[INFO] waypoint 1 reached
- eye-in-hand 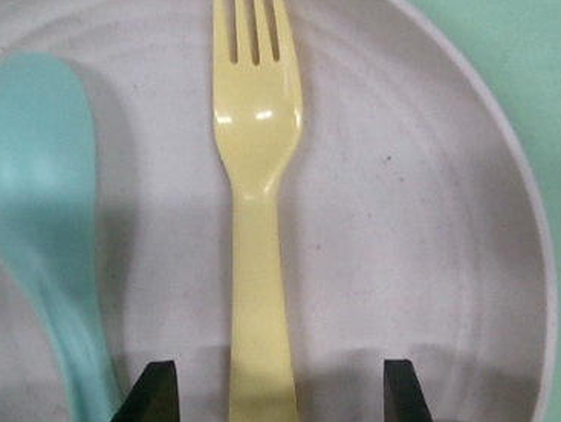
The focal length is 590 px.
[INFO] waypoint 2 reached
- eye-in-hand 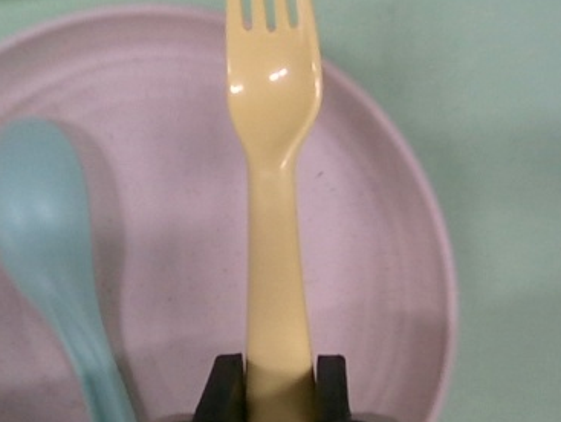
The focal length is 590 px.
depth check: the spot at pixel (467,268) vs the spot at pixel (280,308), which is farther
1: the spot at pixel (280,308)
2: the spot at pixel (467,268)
2
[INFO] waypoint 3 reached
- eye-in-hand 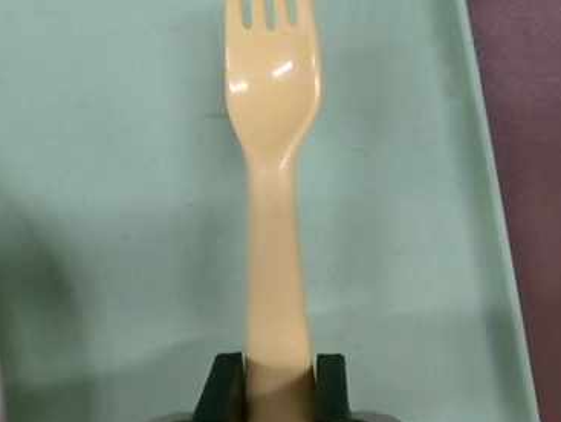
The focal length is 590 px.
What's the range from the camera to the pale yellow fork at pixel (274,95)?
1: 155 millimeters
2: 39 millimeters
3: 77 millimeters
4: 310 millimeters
1
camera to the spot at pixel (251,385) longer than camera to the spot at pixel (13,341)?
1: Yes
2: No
2
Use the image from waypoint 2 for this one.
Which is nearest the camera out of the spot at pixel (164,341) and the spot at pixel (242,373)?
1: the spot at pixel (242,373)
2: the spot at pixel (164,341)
1
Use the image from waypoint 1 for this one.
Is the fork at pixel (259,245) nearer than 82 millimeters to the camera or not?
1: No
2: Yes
1
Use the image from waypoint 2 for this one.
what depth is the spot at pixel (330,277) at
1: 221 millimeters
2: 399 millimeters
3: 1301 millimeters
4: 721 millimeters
1
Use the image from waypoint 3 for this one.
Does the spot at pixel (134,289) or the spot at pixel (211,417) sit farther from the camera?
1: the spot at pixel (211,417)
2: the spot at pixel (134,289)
2
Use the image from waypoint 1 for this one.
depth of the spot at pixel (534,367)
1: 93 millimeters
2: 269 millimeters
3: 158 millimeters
3
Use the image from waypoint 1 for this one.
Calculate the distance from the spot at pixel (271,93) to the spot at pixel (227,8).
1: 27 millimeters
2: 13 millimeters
1
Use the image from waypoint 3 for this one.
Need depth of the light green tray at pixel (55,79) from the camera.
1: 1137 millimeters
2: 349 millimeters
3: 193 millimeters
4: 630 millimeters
3
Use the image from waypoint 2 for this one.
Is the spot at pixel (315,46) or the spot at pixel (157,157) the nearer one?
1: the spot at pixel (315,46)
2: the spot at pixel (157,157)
1
